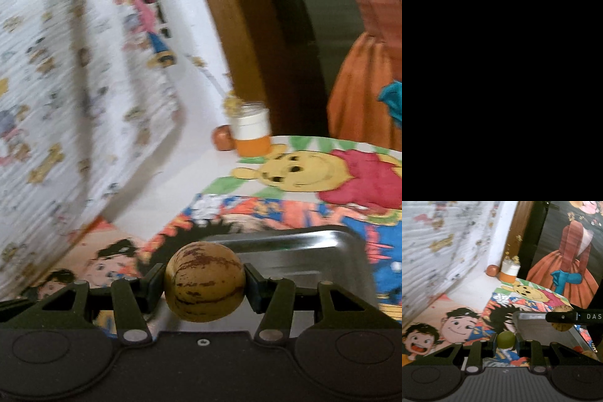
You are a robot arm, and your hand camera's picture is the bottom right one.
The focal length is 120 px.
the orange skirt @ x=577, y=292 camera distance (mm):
760
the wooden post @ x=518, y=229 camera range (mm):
499
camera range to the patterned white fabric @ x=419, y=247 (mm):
134
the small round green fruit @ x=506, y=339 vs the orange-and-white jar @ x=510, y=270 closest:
small round green fruit
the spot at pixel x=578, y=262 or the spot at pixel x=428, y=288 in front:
spot at pixel x=428, y=288
